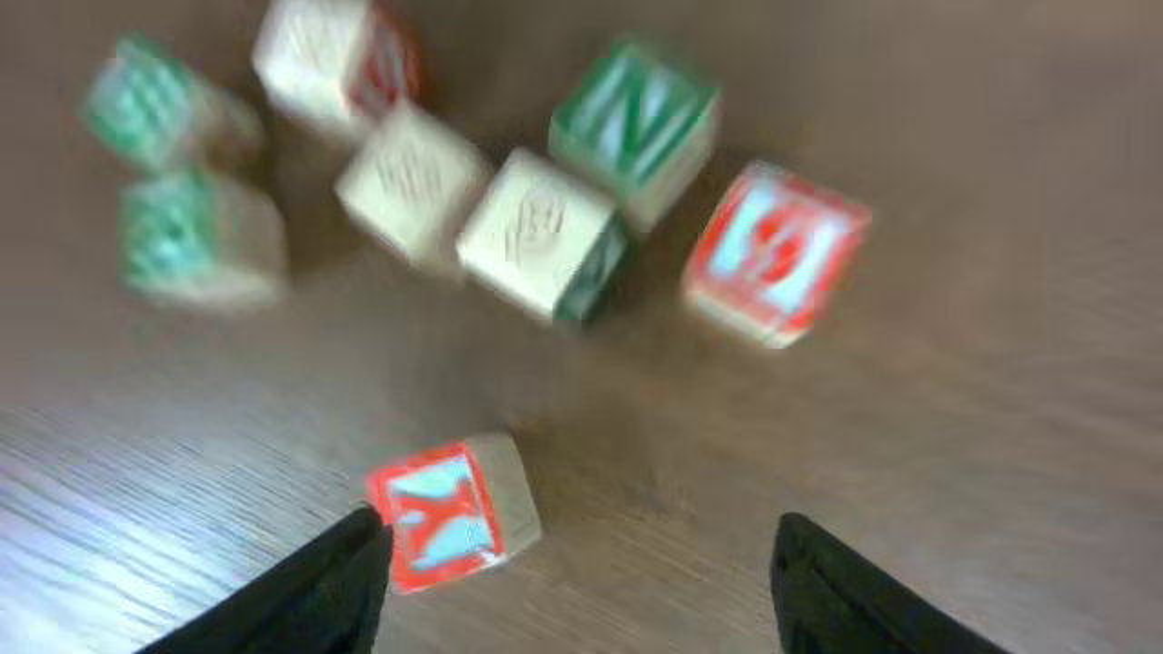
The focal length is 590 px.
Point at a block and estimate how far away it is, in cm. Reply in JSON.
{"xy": [785, 229], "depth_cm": 14.1}
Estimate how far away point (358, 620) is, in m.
0.084
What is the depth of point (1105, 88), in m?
0.160
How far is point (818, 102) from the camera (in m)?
0.176
